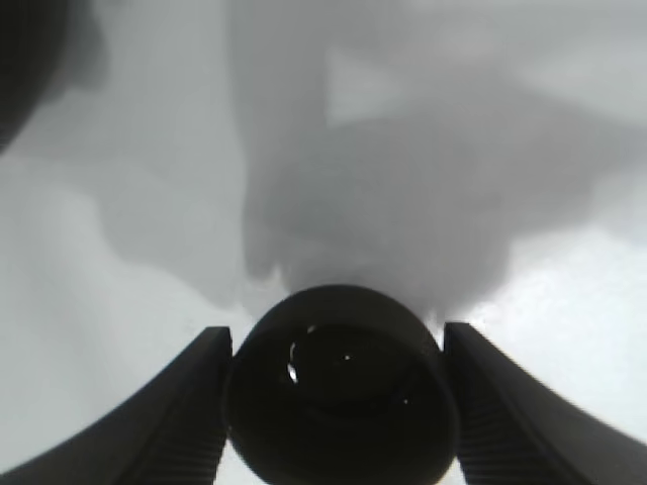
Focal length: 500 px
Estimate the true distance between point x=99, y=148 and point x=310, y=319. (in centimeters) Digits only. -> 7.2
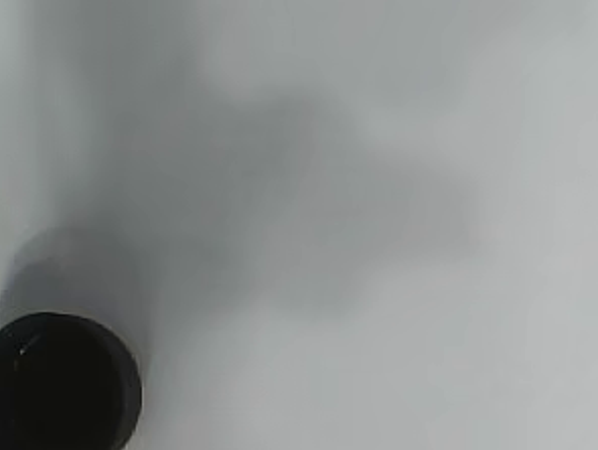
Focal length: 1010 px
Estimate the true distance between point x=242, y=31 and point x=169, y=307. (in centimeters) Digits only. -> 8.7
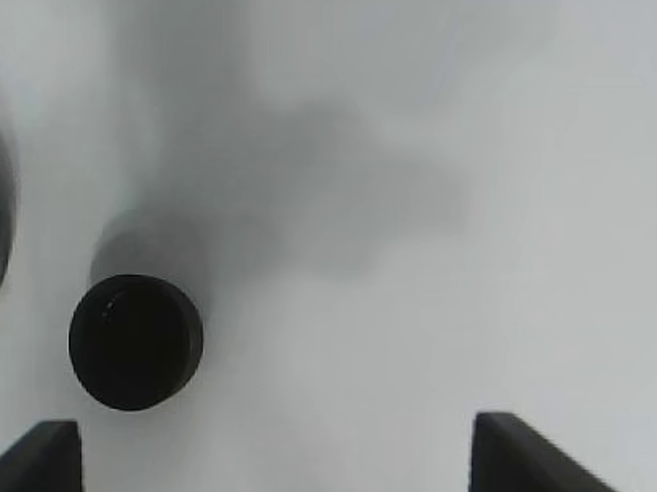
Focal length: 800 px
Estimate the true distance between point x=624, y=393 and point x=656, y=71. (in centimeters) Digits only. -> 10.8
